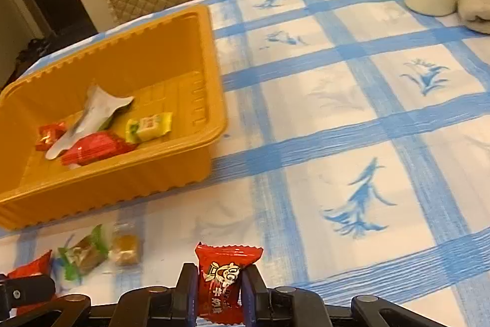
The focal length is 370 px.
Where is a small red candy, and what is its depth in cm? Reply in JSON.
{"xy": [223, 278], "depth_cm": 13.2}
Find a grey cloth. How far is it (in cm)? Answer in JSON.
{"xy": [487, 6], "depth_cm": 29.4}
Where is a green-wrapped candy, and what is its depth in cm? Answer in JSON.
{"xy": [83, 255], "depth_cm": 26.6}
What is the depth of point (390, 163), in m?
0.252
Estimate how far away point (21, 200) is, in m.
0.274
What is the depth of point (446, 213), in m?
0.214
